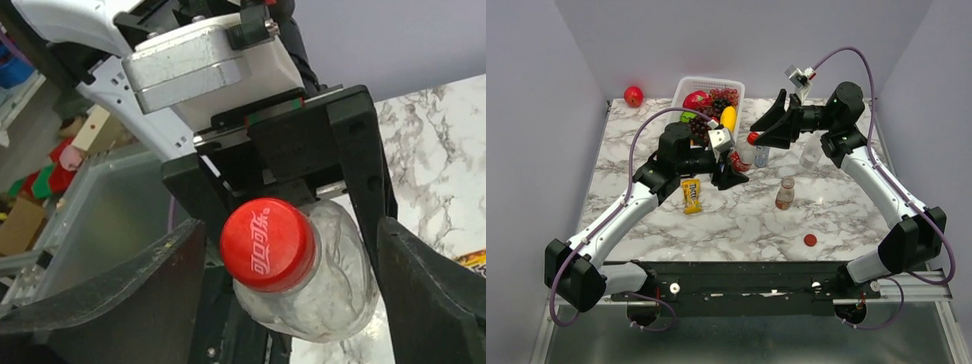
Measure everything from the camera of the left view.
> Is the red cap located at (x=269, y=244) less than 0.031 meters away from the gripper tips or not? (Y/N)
Y
